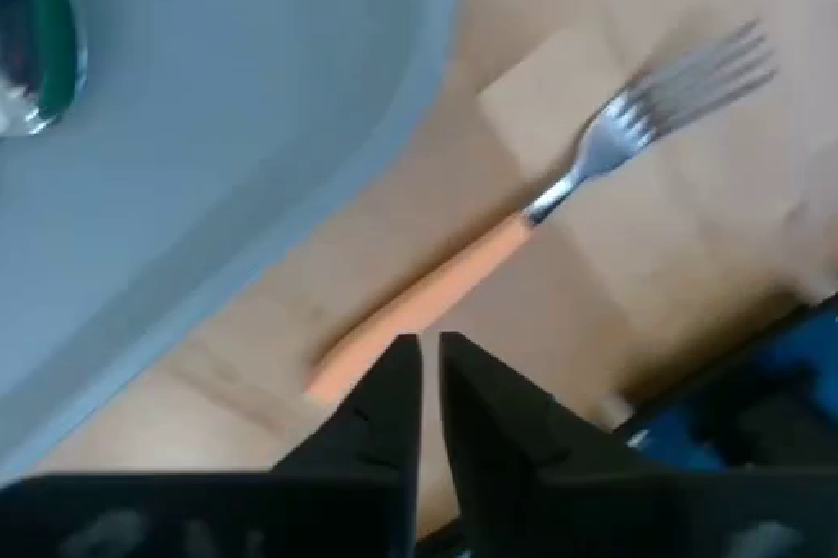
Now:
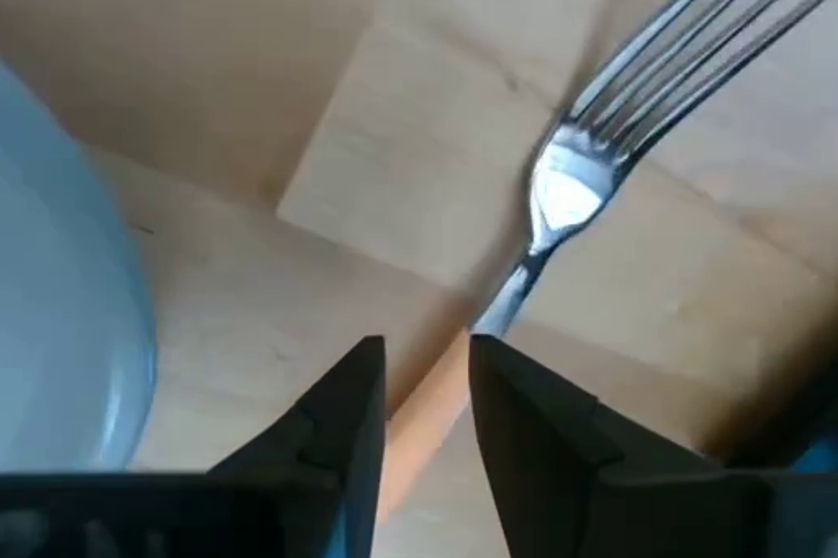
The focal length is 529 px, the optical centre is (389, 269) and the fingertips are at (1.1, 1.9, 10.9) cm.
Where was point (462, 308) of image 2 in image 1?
[523, 195]
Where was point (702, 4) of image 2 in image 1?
[725, 54]
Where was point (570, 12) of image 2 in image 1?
[659, 23]
